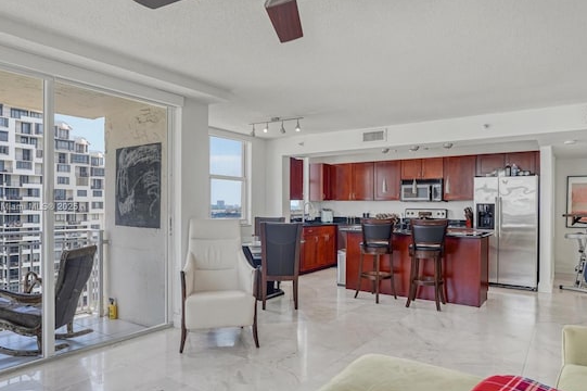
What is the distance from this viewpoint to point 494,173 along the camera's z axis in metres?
6.47

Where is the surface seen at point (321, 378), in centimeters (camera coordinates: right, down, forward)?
(20, 133, 285)

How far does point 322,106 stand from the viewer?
16.4 feet

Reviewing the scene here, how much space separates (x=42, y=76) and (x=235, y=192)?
3951 mm

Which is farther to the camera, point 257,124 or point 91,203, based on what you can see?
point 257,124

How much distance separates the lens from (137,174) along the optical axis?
4.23 meters

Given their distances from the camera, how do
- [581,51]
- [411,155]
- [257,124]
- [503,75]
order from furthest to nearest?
[411,155], [257,124], [503,75], [581,51]

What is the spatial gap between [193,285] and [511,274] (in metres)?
5.00

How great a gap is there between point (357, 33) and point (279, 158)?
14.5ft

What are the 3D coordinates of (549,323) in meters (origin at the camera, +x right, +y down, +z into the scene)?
(2.76, 1.38, 4.30)

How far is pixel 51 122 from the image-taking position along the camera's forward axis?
127 inches

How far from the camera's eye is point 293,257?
15.6 ft

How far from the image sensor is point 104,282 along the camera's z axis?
4215 mm

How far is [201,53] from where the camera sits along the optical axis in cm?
327

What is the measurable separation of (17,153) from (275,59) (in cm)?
218

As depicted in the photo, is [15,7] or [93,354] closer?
[15,7]

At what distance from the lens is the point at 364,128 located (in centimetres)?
633

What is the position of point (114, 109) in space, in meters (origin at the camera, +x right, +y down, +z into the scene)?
(-1.79, -0.86, 3.98)

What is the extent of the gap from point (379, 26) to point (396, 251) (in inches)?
137

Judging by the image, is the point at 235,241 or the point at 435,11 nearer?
the point at 435,11

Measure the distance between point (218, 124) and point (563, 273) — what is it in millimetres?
6640

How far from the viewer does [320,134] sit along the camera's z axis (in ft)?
22.3

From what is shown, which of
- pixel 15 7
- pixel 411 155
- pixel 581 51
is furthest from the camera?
pixel 411 155
